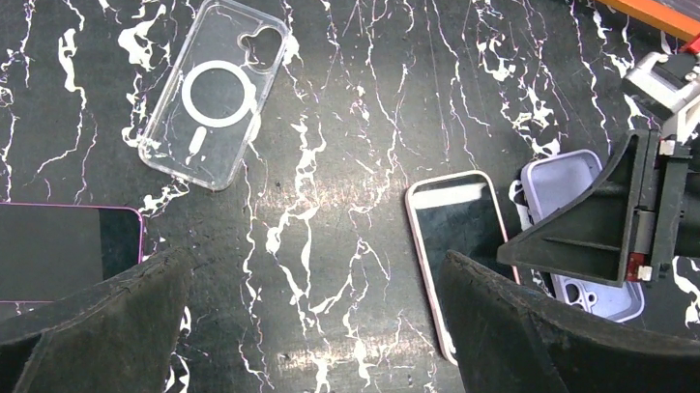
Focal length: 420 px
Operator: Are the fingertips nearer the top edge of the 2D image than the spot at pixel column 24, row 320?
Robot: yes
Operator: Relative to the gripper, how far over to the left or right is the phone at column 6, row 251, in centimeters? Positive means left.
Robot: +22.6
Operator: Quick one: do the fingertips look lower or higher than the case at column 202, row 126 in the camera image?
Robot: lower
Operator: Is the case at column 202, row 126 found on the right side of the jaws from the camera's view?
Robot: no
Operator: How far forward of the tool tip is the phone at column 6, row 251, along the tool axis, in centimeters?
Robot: 8.7
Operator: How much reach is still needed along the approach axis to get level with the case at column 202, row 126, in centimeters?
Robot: 18.4
